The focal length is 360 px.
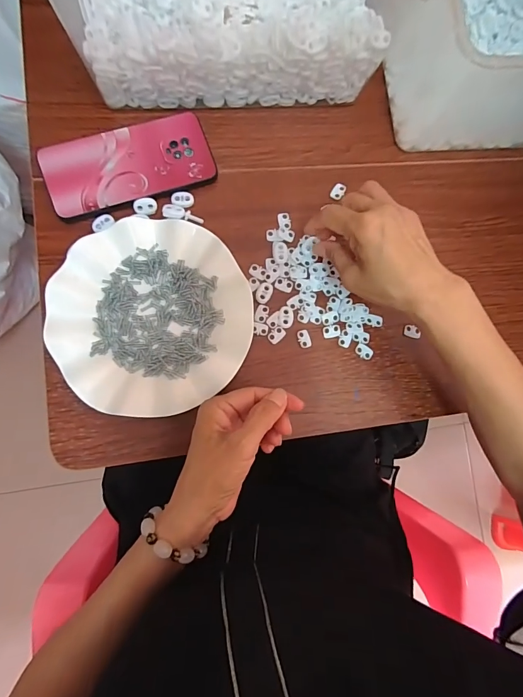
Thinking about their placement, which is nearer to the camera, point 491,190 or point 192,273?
point 192,273

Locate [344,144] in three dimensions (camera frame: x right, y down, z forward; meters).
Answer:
(0.094, -0.232, 0.411)

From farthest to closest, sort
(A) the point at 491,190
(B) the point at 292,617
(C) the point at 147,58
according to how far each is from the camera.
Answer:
(A) the point at 491,190 > (B) the point at 292,617 > (C) the point at 147,58

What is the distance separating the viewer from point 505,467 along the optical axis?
31.5 cm

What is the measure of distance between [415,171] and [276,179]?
0.162 metres

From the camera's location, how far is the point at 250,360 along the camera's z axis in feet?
1.209

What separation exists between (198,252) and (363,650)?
418 mm

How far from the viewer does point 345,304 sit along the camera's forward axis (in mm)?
385

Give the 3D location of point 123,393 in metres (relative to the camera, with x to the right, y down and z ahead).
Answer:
(-0.127, 0.041, 0.334)

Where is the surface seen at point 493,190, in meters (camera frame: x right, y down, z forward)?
(0.274, -0.187, 0.428)

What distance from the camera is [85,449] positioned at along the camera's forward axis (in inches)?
13.39

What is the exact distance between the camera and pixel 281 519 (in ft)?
1.311

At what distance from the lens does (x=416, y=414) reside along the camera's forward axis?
15.27 inches

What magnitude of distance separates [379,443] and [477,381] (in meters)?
0.567

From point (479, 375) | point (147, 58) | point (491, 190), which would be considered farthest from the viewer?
point (491, 190)

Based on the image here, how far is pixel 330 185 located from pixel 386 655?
475mm

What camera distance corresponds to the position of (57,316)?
0.332m

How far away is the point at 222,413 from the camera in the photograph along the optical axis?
0.299 m

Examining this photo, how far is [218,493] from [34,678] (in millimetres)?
203

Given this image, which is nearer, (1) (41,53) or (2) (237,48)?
(2) (237,48)

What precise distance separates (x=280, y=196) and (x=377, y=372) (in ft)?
0.709

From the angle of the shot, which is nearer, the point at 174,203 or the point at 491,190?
the point at 174,203

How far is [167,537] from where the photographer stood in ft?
0.883
